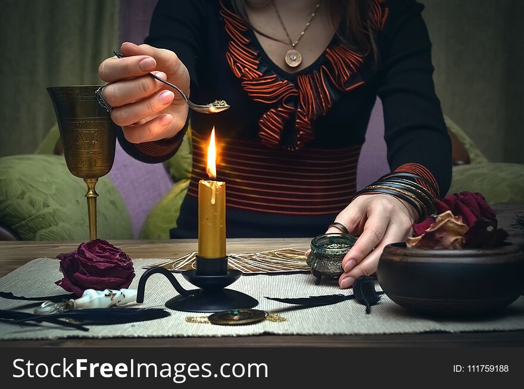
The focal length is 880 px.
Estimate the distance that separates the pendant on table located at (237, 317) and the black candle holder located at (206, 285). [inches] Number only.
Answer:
1.5
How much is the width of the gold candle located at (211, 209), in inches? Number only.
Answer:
0.8
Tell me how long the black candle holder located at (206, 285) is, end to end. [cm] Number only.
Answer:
9.8
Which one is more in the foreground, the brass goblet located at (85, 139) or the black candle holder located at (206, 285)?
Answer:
black candle holder
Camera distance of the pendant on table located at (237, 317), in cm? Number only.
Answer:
67.9
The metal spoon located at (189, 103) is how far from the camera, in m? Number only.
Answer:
0.846
